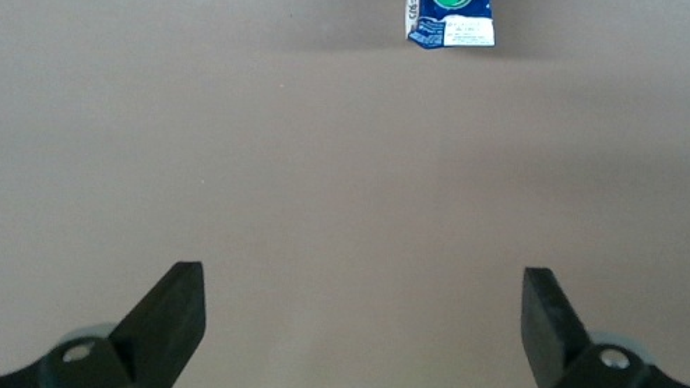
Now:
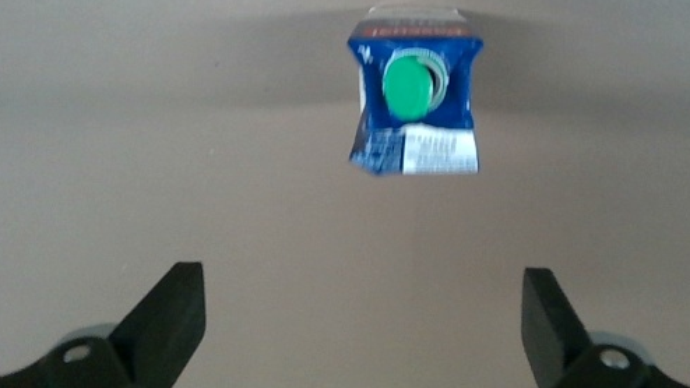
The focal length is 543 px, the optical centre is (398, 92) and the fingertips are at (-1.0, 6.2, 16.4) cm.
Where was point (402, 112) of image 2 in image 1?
[445, 3]
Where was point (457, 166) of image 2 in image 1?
[480, 42]
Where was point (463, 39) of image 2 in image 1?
out of view
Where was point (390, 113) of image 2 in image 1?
[436, 7]
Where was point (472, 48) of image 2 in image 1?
out of view
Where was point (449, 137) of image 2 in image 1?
[475, 23]
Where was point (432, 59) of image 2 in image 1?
out of view
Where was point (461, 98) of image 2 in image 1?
[483, 0]
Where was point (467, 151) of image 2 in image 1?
[487, 33]
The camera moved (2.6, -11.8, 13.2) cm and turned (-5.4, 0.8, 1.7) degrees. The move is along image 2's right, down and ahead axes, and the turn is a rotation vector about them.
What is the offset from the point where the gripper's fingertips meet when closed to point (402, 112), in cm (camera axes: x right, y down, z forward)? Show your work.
In image 1: (445, 3)
Lens distortion: small
Corrected for the turn = (445, 3) rotated by (5.4, -0.8, -1.7) degrees = (435, -52)
Parallax in y = -52 − 112 = -164 px
Pixels from centre = -52 − 92 = -144 px
Depth = (focal length × move down − pixels from centre × move ahead) ÷ parallax = (543 × (-11.8) − (-144) × 13.2) ÷ (-164) = (-6407.4 − (-1900.8)) ÷ (-164) = -4506.6 ÷ (-164) = 27.5 cm
Right of the camera = (x − centre x) × depth ÷ focal length = (402 − 398) × 27.5 ÷ 543 = 0.2 cm
Down from the camera = (y − centre y) × depth ÷ focal length = (112 − 92) × 27.5 ÷ 543 = 1.0 cm
From the fingertips = (right, down, depth) − fingertips = (0.2, 1.0, 27.5) − (-1.0, 6.2, 16.4) = (1.2, -5.2, 11.1) cm
Would the fingertips close on that exact spot? no
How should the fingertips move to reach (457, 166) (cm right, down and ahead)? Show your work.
In image 1: (480, 42)
Lens distortion: small
Corrected for the turn = (480, 42) rotated by (5.4, -0.8, -1.7) degrees = (471, -12)
Parallax in y = -12 − 166 = -178 px
Pixels from centre = -12 − 92 = -104 px
Depth = (focal length × move down − pixels from centre × move ahead) ÷ parallax = (543 × (-11.8) − (-104) × 13.2) ÷ (-178) = (-6407.4 − (-1372.8)) ÷ (-178) = -5034.6 ÷ (-178) = 28.3 cm
Right of the camera = (x − centre x) × depth ÷ focal length = (457 − 398) × 28.3 ÷ 543 = 3.1 cm
Down from the camera = (y − centre y) × depth ÷ focal length = (166 − 92) × 28.3 ÷ 543 = 3.9 cm
From the fingertips = (right, down, depth) − fingertips = (3.1, 3.9, 28.3) − (-1.0, 6.2, 16.4) = (4.1, -2.3, 11.9) cm
Would the fingertips close on that exact spot? no
